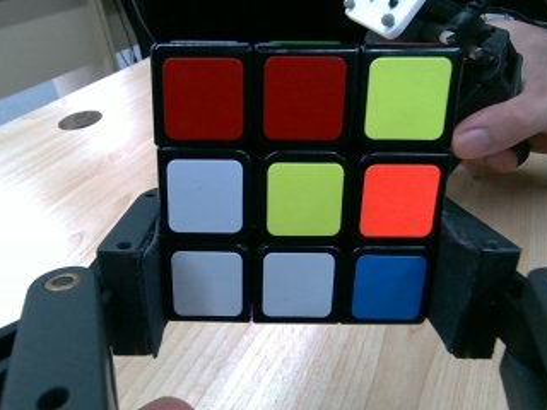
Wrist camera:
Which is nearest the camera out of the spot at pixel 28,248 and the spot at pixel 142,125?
The spot at pixel 28,248
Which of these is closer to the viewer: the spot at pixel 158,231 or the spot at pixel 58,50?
The spot at pixel 158,231
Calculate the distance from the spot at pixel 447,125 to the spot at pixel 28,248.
27.4 centimeters
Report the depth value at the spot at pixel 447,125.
7.7 centimeters
